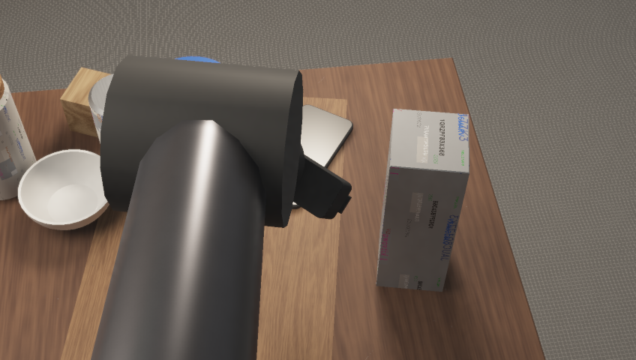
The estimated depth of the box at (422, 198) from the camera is 0.808 meters.
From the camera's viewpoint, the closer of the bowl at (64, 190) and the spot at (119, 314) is the spot at (119, 314).
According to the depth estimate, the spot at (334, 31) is 2.554 meters from the camera.
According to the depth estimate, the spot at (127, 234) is 0.490 meters from the camera.
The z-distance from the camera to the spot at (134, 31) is 2.547 meters.
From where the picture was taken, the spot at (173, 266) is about 0.447 meters away.
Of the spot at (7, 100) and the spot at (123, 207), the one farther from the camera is the spot at (7, 100).
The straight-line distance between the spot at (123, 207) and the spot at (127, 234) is 0.101 meters.
